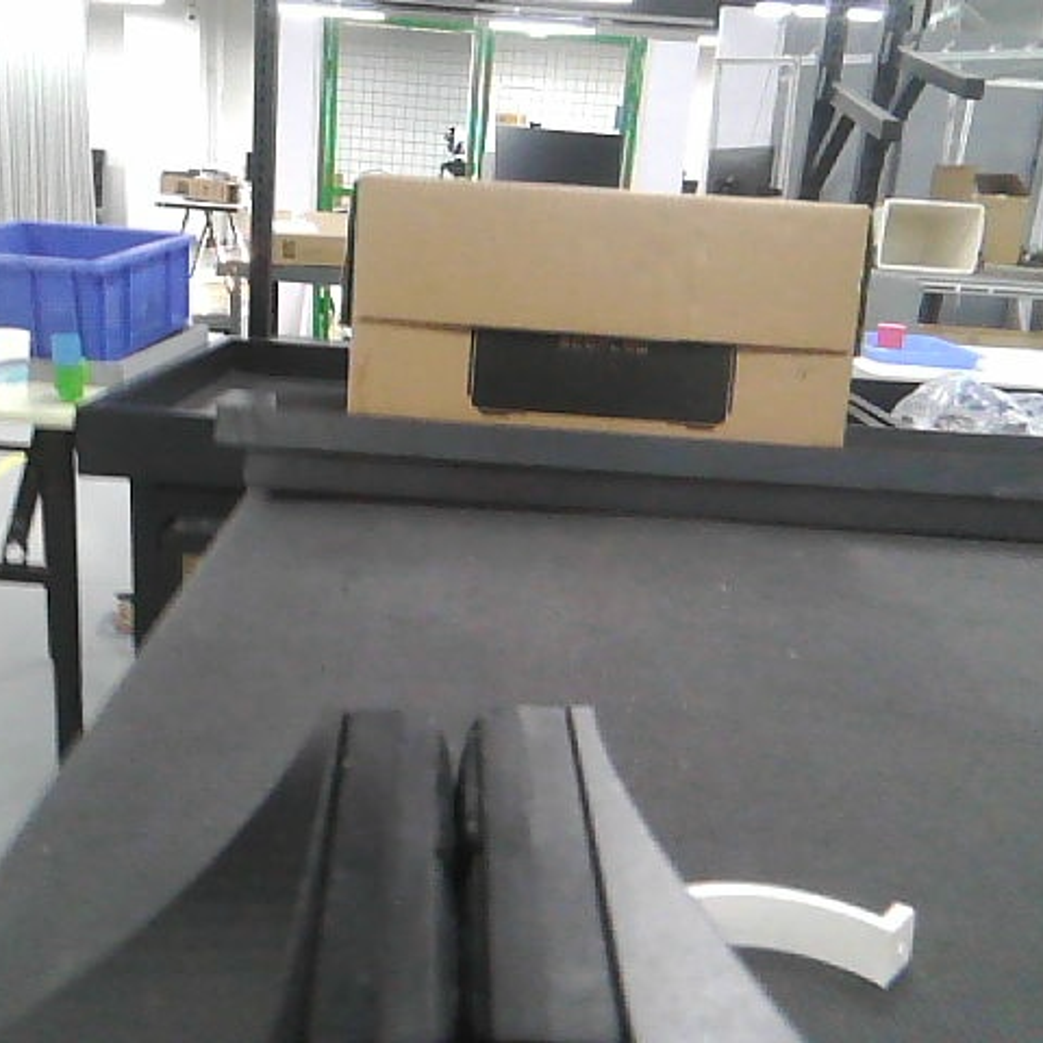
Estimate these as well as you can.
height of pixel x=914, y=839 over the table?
Measured up from the table, pixel x=914, y=839 is at 0.0 cm.
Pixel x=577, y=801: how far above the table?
Measured up from the table, pixel x=577, y=801 is at 25.4 cm.
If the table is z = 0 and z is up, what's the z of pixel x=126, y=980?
Pixel x=126, y=980 is 25.4 cm above the table.
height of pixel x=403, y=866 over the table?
Relative to the table, the height of pixel x=403, y=866 is 25.3 cm.
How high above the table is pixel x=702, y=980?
Relative to the table, the height of pixel x=702, y=980 is 25.4 cm.
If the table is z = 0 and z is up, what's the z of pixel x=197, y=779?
Measured up from the table, pixel x=197, y=779 is at 0.0 cm.
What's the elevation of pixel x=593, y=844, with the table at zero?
Relative to the table, the height of pixel x=593, y=844 is 25.3 cm.
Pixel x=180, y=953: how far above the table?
Measured up from the table, pixel x=180, y=953 is at 25.4 cm.
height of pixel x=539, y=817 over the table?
Measured up from the table, pixel x=539, y=817 is at 25.4 cm.
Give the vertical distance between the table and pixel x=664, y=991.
Relative to the table, the height of pixel x=664, y=991 is 25.4 cm.
